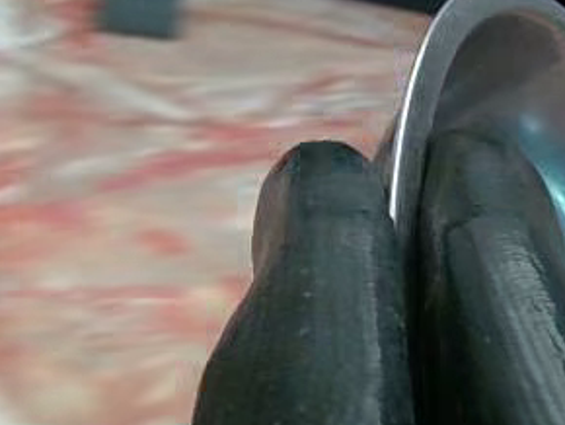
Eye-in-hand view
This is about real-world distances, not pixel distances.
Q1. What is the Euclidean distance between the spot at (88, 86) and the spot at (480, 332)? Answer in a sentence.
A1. The actual distance between the spot at (88, 86) and the spot at (480, 332) is close to 486 millimeters.

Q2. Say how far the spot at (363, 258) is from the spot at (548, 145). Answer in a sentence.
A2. The Euclidean distance from the spot at (363, 258) to the spot at (548, 145) measures 138 millimeters.

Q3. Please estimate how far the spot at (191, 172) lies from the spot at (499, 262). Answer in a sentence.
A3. As the crow flies, the spot at (191, 172) to the spot at (499, 262) is 383 millimeters.

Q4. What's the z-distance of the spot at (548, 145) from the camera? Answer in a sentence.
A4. The camera is separated from the spot at (548, 145) by 194 millimeters.

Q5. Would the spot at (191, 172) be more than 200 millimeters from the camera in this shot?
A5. yes

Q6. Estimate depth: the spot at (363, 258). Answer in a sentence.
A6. The spot at (363, 258) lies at roughly 71 millimeters from the camera.

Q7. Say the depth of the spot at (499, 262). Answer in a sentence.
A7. In this image, the depth of the spot at (499, 262) is roughly 69 millimeters.

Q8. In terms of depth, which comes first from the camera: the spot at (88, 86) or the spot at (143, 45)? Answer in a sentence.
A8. Of the spot at (88, 86) and the spot at (143, 45), the camera is closer to the spot at (88, 86).

